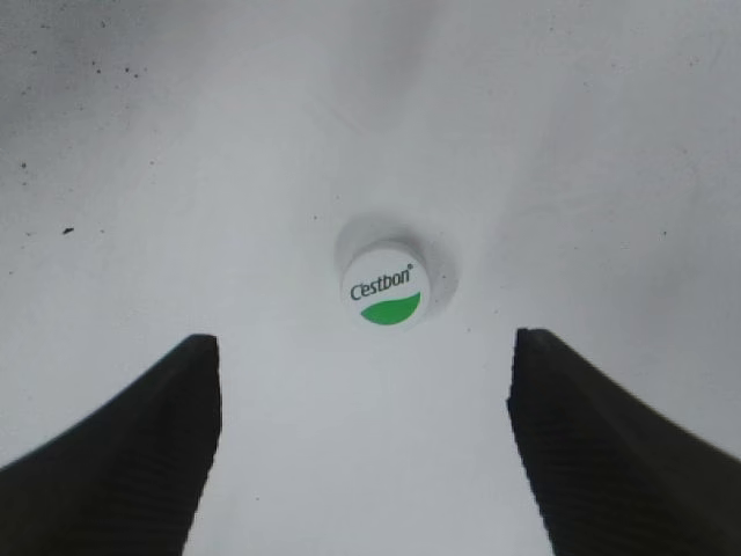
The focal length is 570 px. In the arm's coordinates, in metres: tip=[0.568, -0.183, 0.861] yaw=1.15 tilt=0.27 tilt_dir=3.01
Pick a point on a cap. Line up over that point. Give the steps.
Cap: at (387, 287)
Going straight down, the gripper lands at: (378, 305)
Gap right in the picture ≈ 0.003 m
Gap up in the picture ≈ 0.006 m
Picture right, in the arm's axes = (cos(yaw), sin(yaw)) = (cos(1.15), sin(1.15)) = (0.408, 0.913)
Picture up, in the arm's axes = (-sin(yaw), cos(yaw)) = (-0.913, 0.408)
Move = gap right × picture right + gap up × picture up = 0.003 × (0.408, 0.913) + 0.006 × (-0.913, 0.408) = (-0.004, 0.005) m
Goal = tip + move = (0.568, -0.183) + (-0.004, 0.005) = (0.564, -0.178) m
Distance to move = √((-0.004)² + 0.005²) = 0.006 m
Lined up before moving (within 0.02 m)? 0.006 < 0.02, so yes
